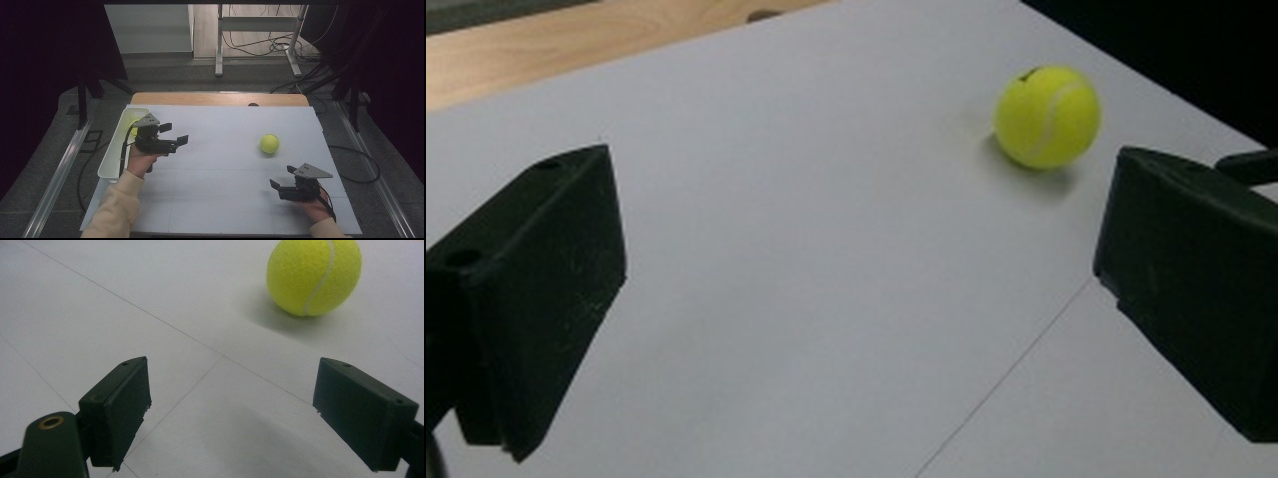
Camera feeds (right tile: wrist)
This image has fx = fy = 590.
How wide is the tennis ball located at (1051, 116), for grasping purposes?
6.5 cm.
